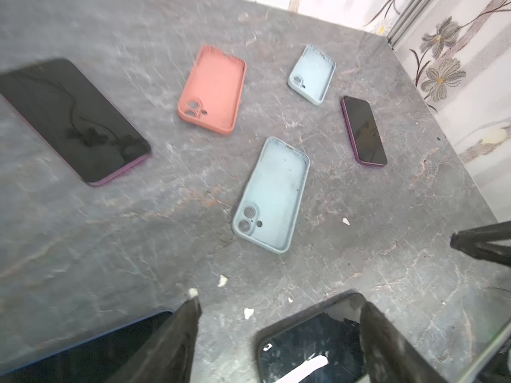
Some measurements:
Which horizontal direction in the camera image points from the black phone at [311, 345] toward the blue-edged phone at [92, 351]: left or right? Left.
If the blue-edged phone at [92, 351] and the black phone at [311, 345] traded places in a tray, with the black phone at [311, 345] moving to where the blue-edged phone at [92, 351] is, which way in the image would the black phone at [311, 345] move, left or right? Left.
